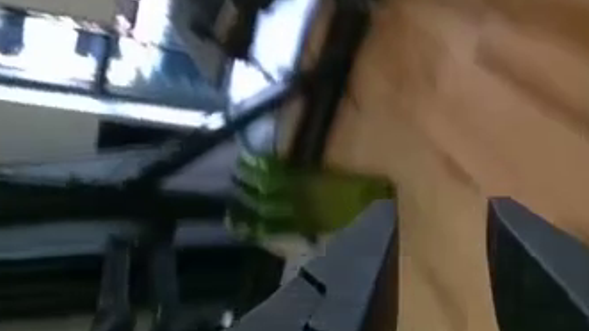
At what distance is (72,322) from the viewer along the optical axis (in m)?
2.643

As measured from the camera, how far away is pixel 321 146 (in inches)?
31.61

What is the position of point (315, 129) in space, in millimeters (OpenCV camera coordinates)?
(32, -51, 799)

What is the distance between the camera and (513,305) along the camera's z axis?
87 millimetres

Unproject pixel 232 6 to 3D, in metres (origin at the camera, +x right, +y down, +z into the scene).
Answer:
(-0.055, -0.145, 0.533)

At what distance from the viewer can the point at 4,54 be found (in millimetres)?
3200

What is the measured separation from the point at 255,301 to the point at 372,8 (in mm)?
496

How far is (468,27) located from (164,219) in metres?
0.446

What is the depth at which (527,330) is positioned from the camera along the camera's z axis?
8.1cm

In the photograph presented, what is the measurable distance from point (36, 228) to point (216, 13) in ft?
7.926

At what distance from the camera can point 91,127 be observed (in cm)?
328.0

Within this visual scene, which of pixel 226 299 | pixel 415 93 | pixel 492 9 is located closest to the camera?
pixel 492 9

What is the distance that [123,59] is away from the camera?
326.8cm

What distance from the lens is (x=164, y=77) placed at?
332.6cm

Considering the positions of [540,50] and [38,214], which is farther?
[38,214]

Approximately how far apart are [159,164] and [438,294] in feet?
1.247

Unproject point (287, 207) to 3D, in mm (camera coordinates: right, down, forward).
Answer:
(-5, 40, 573)

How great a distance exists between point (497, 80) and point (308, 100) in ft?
1.187

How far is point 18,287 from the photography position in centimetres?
257.8

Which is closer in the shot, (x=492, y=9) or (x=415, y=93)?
(x=492, y=9)

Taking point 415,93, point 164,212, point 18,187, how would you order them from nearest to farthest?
point 415,93, point 18,187, point 164,212
